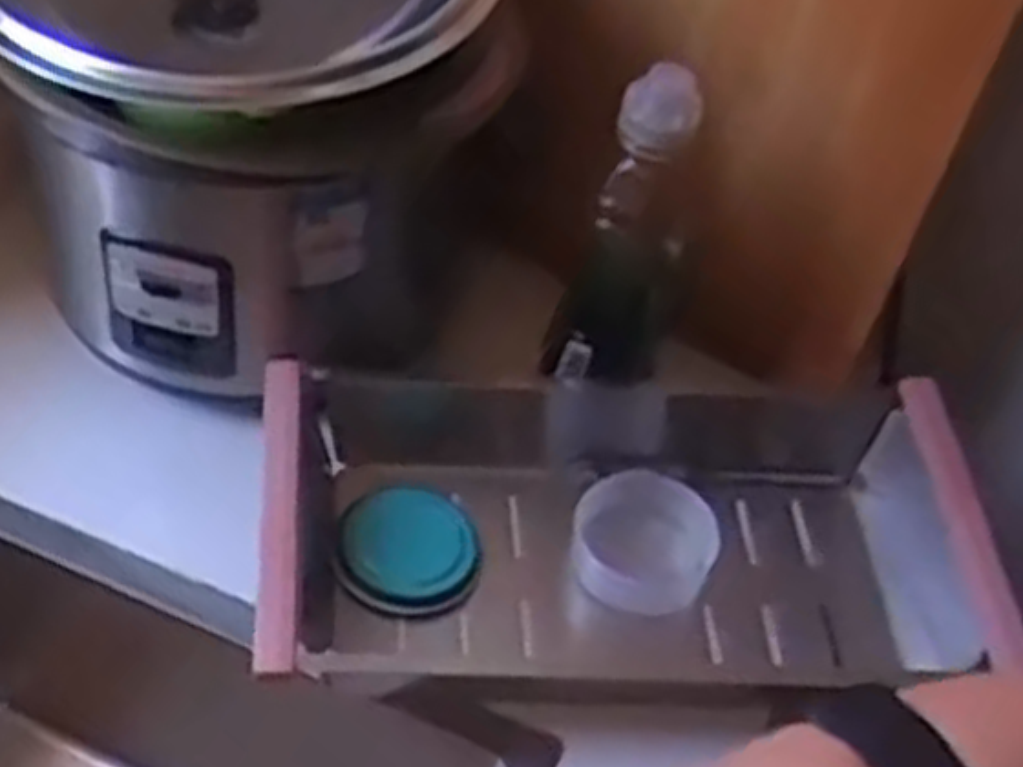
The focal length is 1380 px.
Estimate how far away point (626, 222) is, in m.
0.737
